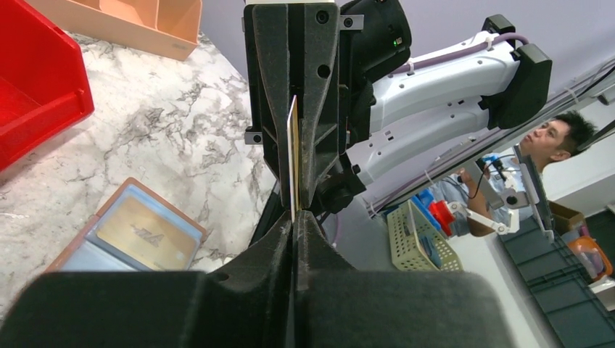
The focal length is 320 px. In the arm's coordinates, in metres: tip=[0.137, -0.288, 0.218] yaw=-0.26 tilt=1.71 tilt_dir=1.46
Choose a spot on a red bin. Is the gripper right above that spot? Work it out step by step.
Red bin: pixel (46, 94)
Spot straight below the gripper: below the image
Offset right in the image: about -0.152 m
Offset up in the image: about 0.177 m
Image right, in the arm's axes = (cos(yaw), sin(yaw)) = (cos(-0.26), sin(-0.26)) = (0.966, -0.257)
Image up, in the arm's axes = (-sin(yaw), cos(yaw)) = (0.257, 0.966)
Move = offset right * image right + offset up * image up = -0.152 * (0.966, -0.257) + 0.177 * (0.257, 0.966) = (-0.101, 0.210) m
Target = tip + move = (0.137, -0.288) + (-0.101, 0.210) = (0.036, -0.078) m
Distance to move = sqrt((-0.101)^2 + 0.210^2) = 0.233 m
Lined up (within 0.02 m)? 0.233 >= 0.02, so no
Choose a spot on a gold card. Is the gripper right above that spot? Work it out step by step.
Gold card: pixel (135, 230)
Spot straight below the gripper: below the image
Offset right in the image: about -0.020 m
Offset up in the image: about 0.101 m
Image right, in the arm's axes = (cos(yaw), sin(yaw)) = (cos(-0.26), sin(-0.26)) = (0.966, -0.257)
Image up, in the arm's axes = (-sin(yaw), cos(yaw)) = (0.257, 0.966)
Move = offset right * image right + offset up * image up = -0.020 * (0.966, -0.257) + 0.101 * (0.257, 0.966) = (0.007, 0.103) m
Target = tip + move = (0.137, -0.288) + (0.007, 0.103) = (0.144, -0.185) m
Distance to move = sqrt(0.007^2 + 0.103^2) = 0.103 m
Lined up (within 0.02 m)? 0.103 >= 0.02, so no
